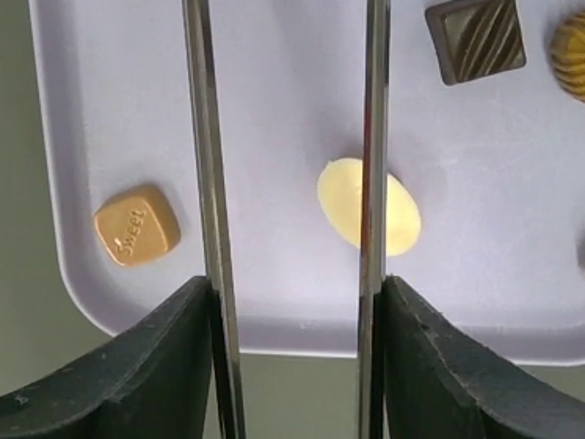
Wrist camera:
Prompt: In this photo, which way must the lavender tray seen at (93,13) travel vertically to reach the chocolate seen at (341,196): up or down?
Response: down

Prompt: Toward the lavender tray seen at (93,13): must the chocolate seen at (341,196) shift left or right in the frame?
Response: left

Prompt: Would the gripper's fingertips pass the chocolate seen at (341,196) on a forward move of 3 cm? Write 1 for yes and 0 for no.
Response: 0

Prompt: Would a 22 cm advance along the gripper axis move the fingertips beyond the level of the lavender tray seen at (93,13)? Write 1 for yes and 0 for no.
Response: 1

